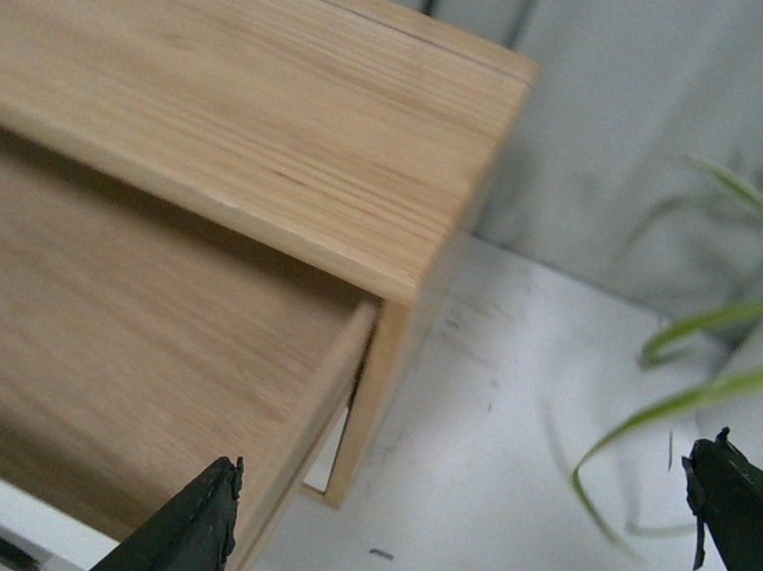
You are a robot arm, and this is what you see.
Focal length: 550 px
Would you say the green plant is left or right of the gripper?
right

Give the along-axis distance from the fingertip plane to the green plant. (in centimeters) Just the number.
21.2

